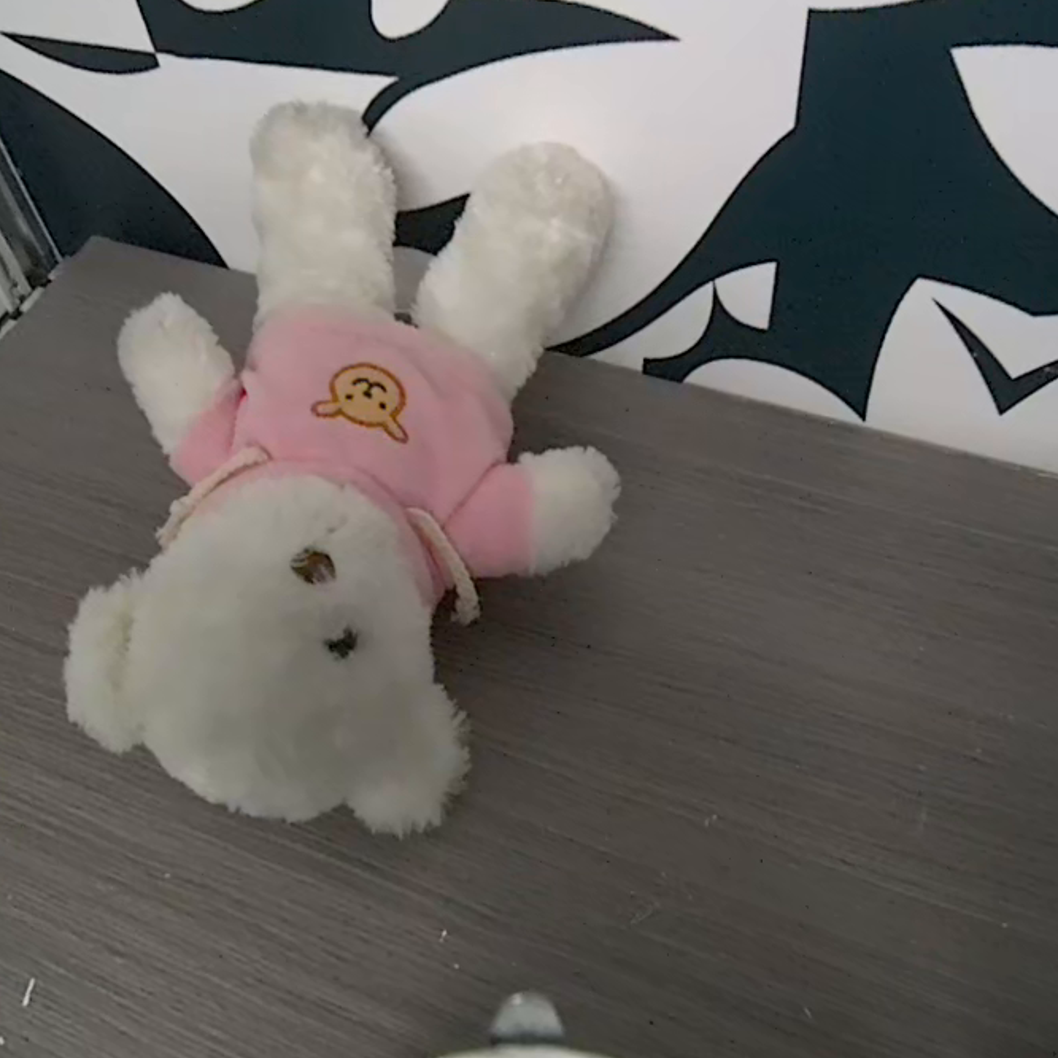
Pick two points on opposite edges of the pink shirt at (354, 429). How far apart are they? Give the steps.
Physical span ≈ 13.1 cm
Edge pixels: (241, 376), (531, 512)
Apparent span = sqrt((531 - 241)^2 + (512 - 376)^2) = 320 px
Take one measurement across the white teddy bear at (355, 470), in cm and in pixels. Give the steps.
Physical span ≈ 19.3 cm
Edge pixels: (156, 437), (612, 514)
Apparent span = sqrt((612 - 156)^2 + (514 - 437)^2) = 462 px
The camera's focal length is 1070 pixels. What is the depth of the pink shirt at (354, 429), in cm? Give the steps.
Distance from the camera = focal length * physical span / apparent span = 1070 * 13.1 / 320 = 43.8 cm
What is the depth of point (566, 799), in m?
0.44
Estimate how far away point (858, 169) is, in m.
0.46
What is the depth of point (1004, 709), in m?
0.44
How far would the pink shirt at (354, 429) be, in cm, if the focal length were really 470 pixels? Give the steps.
Distance from the camera = focal length * physical span / apparent span = 470 * 13.1 / 320 = 19.2 cm
